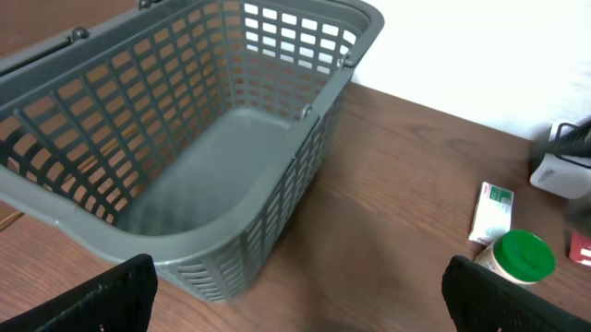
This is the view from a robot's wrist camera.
the basket @ column 122, row 96 L/R of the jaws = Left.
L/R offset from the fingertips to the green lid = Right by 30 cm.
the green lid along-axis offset from fingertips = 23 cm.
gripper advance needed to reach the basket @ column 122, row 96 = 32 cm.
